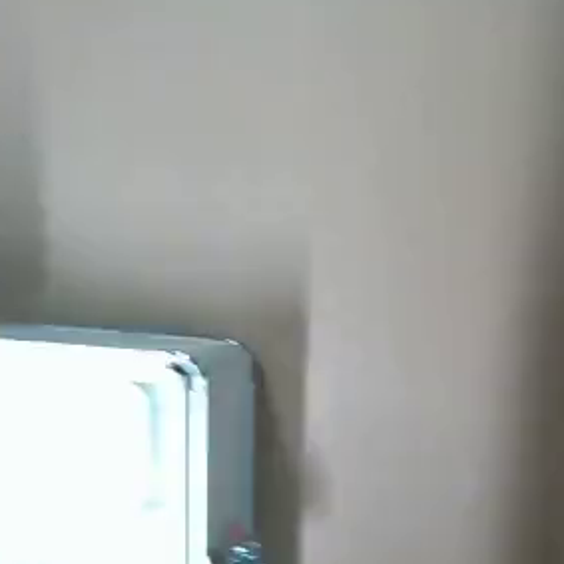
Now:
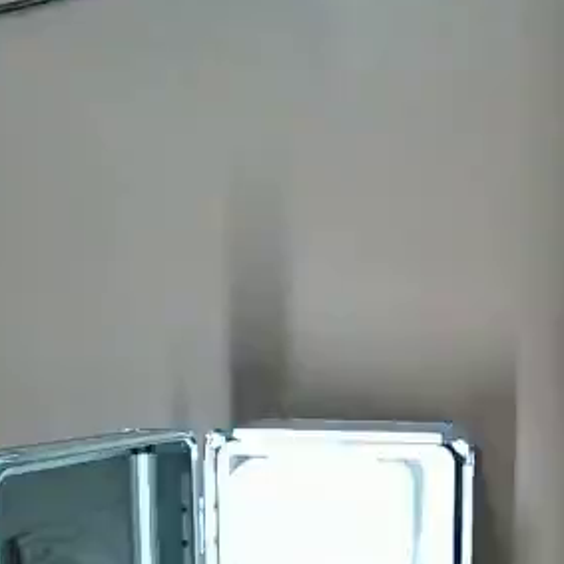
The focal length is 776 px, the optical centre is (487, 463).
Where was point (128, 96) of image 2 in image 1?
out of view
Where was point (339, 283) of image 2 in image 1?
[102, 167]
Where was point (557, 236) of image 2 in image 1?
[357, 127]
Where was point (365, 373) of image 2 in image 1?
[134, 275]
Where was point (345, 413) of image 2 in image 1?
[112, 320]
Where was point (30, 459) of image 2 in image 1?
out of view
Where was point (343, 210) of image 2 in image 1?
[104, 77]
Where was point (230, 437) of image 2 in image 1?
out of view
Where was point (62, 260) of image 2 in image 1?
out of view
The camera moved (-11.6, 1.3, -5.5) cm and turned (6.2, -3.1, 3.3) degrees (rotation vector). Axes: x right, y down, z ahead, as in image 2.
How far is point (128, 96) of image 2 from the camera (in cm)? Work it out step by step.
In image 1: out of view, so can't triangulate
Depth ≈ 55.1 cm
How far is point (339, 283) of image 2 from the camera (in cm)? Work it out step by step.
In image 1: (102, 167)
Lens distortion: small
With the camera's turn undone = (102, 167) rotated by (-6.2, 3.1, -3.3) degrees = (151, 286)
Shift in x = 151 - 339 = -188 px
Pixels from centre = 151 - 487 = -336 px
Depth = (focal length · move right - pixels from centre · move ahead) / shift = (776 · (-11.6) - (-336) · (-5.5)) / (-188) = (-9001.6 - 1848) / (-188) = -10849.6 / (-188) = 57.7 cm
